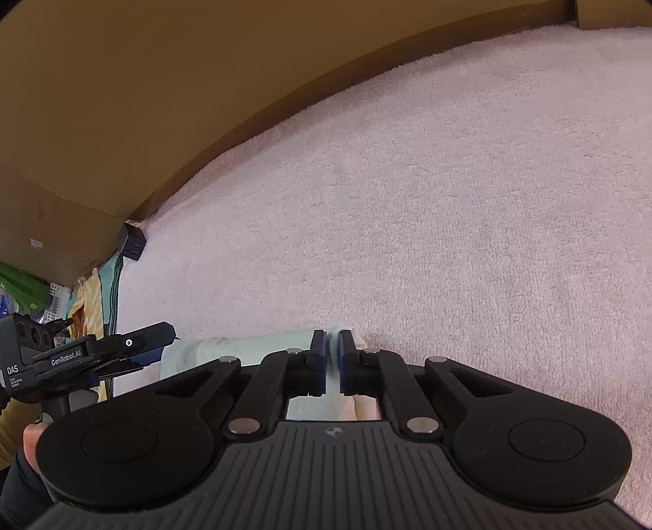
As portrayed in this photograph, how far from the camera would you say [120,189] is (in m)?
0.36

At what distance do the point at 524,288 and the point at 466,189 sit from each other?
0.07m

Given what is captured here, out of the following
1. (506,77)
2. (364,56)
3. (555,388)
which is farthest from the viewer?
(364,56)

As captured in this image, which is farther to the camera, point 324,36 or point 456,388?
point 324,36

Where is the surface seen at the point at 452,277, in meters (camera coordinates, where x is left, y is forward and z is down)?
(-0.070, 0.170, 0.004)

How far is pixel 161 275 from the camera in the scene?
0.38 metres

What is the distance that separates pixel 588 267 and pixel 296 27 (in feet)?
0.85

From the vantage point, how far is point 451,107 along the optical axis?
7.66 inches

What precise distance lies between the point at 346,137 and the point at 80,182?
389 mm

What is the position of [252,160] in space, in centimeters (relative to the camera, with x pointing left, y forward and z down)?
(8.8, 31.0, -12.1)

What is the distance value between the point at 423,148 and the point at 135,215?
47.2 centimetres

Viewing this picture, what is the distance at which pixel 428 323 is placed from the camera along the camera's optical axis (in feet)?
0.56

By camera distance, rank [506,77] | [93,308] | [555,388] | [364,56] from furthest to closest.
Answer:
[93,308]
[364,56]
[506,77]
[555,388]

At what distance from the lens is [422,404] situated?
66mm

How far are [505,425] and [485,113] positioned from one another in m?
0.21

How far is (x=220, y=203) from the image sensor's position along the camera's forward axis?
0.33 m

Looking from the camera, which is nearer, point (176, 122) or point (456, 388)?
point (456, 388)

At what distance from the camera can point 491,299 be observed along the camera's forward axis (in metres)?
0.15

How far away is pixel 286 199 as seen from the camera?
26.9 cm

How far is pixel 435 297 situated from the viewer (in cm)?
17.3

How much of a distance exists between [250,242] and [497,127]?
0.770 ft

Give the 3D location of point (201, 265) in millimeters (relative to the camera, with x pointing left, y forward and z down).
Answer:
(149, 325, -6)

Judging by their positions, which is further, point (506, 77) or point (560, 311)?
point (506, 77)
